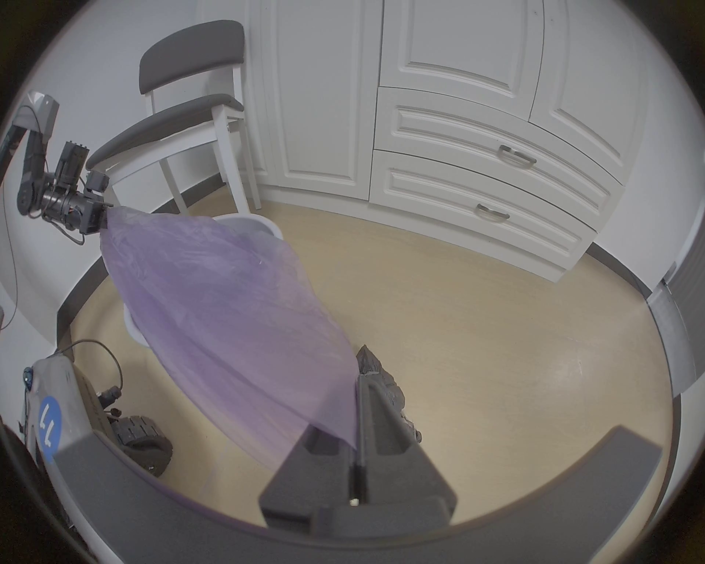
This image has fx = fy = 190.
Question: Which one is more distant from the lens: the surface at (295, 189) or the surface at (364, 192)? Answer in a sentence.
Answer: Seen from the camera, of the surface at (295, 189) and the surface at (364, 192) the further one is the surface at (295, 189).

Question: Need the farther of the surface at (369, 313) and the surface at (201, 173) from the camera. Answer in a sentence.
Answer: Ranking the surface at (369, 313) and the surface at (201, 173) by depth, the farther comes out as the surface at (201, 173).

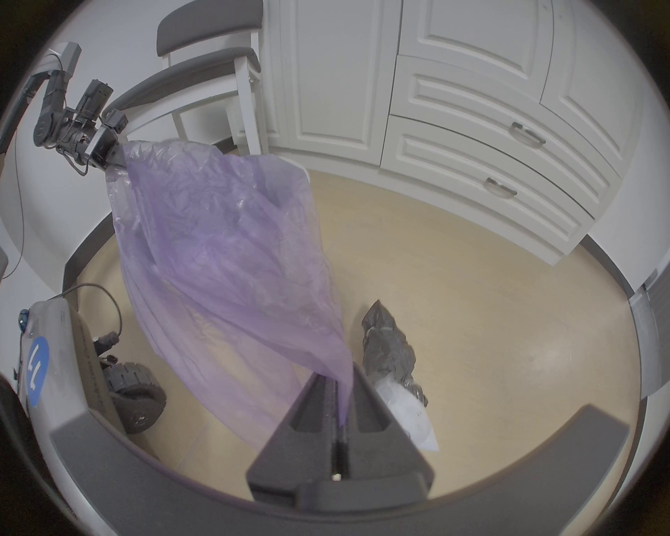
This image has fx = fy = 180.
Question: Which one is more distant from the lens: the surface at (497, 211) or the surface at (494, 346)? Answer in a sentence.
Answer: Seen from the camera, of the surface at (497, 211) and the surface at (494, 346) the further one is the surface at (497, 211).

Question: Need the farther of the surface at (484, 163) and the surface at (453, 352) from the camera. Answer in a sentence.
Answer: Ranking the surface at (484, 163) and the surface at (453, 352) by depth, the farther comes out as the surface at (484, 163).

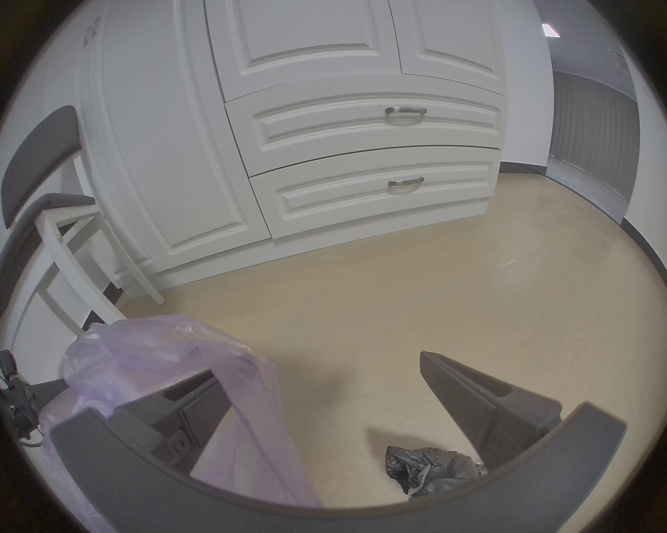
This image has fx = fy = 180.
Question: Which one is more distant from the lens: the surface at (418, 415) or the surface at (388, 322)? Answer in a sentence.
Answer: Seen from the camera, of the surface at (418, 415) and the surface at (388, 322) the further one is the surface at (388, 322).

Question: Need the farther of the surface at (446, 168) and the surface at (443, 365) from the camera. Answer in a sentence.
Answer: Ranking the surface at (446, 168) and the surface at (443, 365) by depth, the farther comes out as the surface at (446, 168).

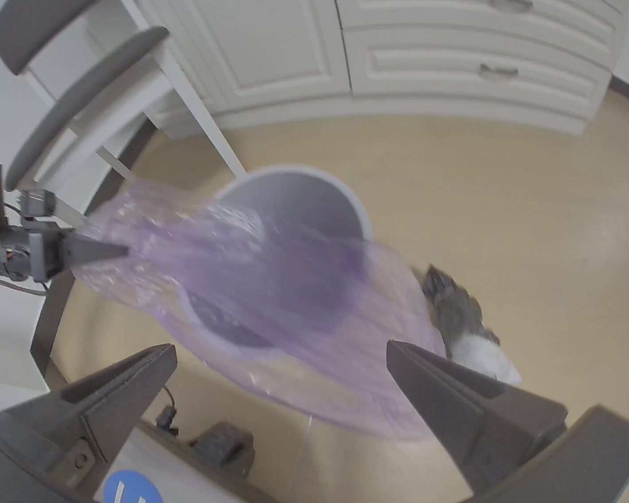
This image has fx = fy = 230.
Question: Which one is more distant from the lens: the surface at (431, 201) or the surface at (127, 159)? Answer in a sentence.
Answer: Seen from the camera, of the surface at (431, 201) and the surface at (127, 159) the further one is the surface at (127, 159).

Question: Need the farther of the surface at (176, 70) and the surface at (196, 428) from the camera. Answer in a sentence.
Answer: Ranking the surface at (176, 70) and the surface at (196, 428) by depth, the farther comes out as the surface at (196, 428).

